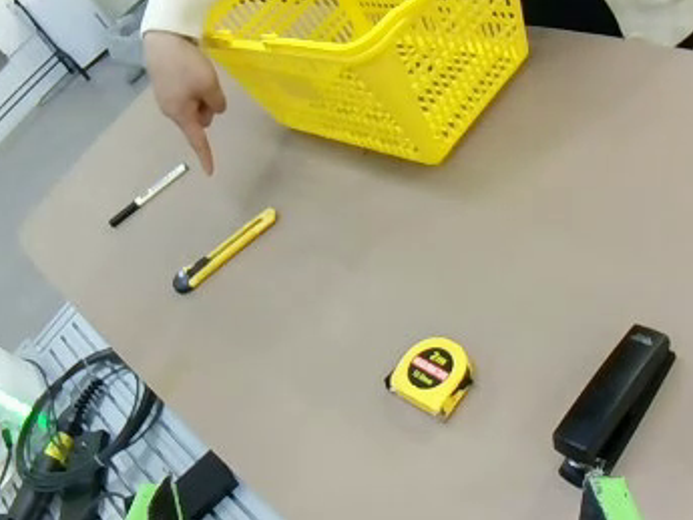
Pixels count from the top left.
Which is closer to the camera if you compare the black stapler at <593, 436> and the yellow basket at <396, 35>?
The black stapler.

